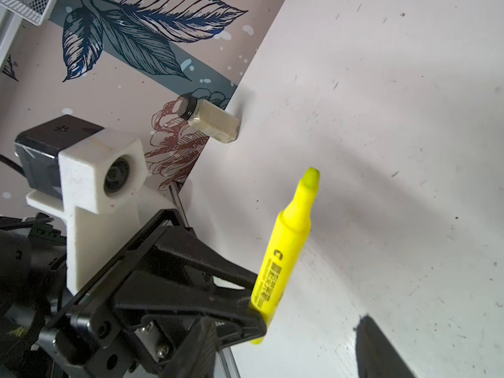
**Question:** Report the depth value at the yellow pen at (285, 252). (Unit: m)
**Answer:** 0.124 m

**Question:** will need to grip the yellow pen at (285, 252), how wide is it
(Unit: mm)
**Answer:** 14 mm

